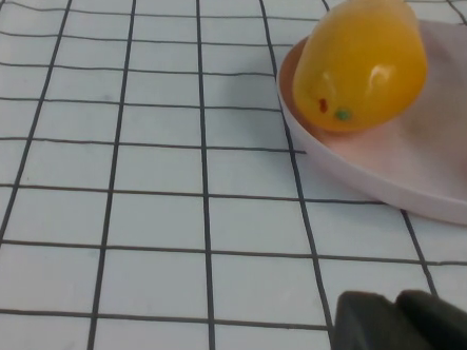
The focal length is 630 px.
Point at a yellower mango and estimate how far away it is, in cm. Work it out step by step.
Pixel: (360, 63)
Opposite edges: (339, 4), (373, 126)
Size in pixels = sqrt((373 - 339)^2 + (126 - 4)^2) = 127 px
Real size: about 6.7 cm
Distance = focal length * real size / size in pixels = 630 * 6.7 / 127 = 33.2 cm
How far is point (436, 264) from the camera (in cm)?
28.0
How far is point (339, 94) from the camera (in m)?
0.306
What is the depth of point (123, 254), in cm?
28.2
